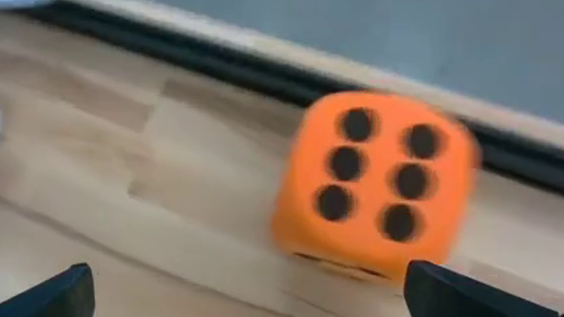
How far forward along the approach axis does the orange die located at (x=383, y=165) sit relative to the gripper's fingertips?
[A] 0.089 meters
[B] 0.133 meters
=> A
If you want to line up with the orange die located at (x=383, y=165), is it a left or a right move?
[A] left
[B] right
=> B
